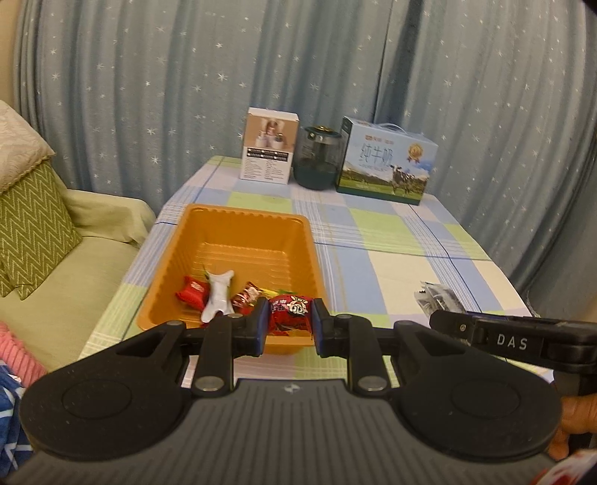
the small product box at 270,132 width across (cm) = 13.6
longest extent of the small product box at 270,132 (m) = 0.195
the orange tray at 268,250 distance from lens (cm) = 50.6
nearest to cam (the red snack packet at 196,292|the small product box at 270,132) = red snack packet
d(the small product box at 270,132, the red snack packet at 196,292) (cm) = 48.8
